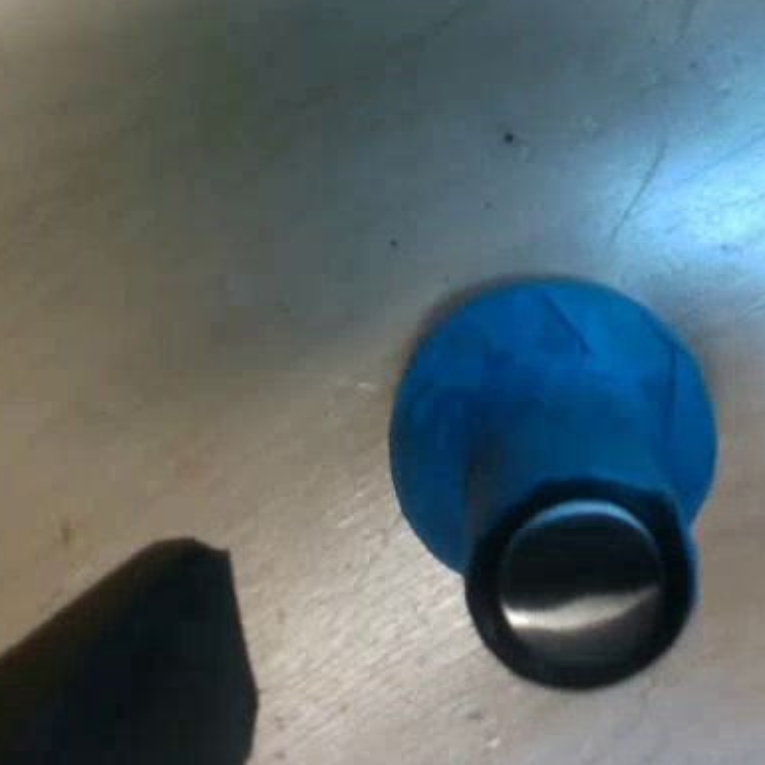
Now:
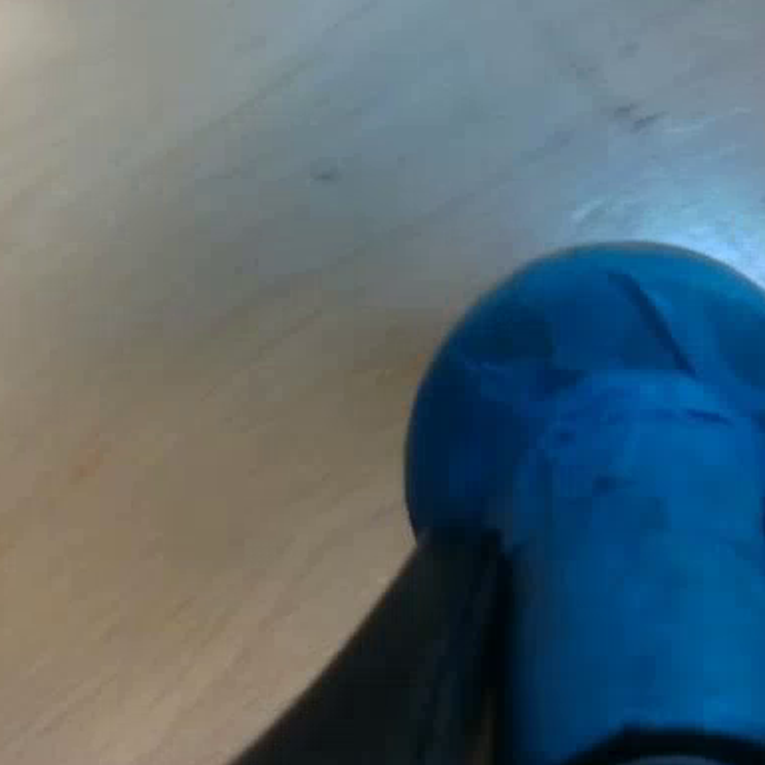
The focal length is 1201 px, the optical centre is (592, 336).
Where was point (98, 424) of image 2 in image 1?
[214, 406]
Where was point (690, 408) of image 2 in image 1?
moved
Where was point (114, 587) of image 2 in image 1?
hidden
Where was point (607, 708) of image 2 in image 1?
moved
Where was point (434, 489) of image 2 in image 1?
moved
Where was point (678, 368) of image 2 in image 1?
moved
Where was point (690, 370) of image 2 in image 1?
moved
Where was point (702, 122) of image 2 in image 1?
out of view
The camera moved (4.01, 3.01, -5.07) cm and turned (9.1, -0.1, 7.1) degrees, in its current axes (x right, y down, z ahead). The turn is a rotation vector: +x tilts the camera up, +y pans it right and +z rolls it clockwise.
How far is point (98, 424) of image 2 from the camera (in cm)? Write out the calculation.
Match in image 1: (214, 406)
Lens distortion: small
Without the rotation = (214, 406) rotated by (-9.1, 0.1, -7.1) degrees = (231, 648)
Disparity in y = 648 − 424 = 224 px
Pixels from centre = 648 − 336 = 312 px
Depth = (focal length × move down − pixels from centre × move ahead) / disparity = (1201 × 3.01 − 312 × (-5.07)) / 224 = (3615.01 − (-1581.84)) / 224 = 5196.85 / 224 = 23.2 cm
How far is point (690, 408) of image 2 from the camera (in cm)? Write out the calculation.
Match in image 1: it moved, so can't triangulate
Depth by eye ≈ 11.5 cm
